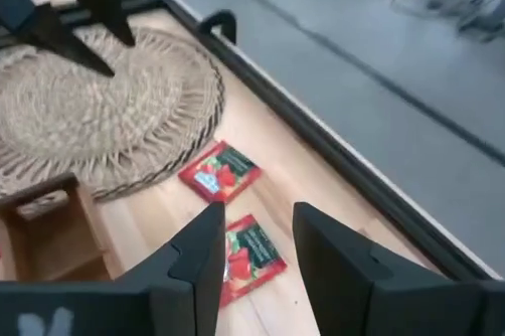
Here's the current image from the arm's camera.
(1) which direction should the gripper slide sideways so it gets farther from the red strawberry sachet near (219, 175)?
Solution: right
(2) Given the fingertips' 9 cm straight-line range, does the red tea sachet near (255, 264) lie in range?
Solution: no
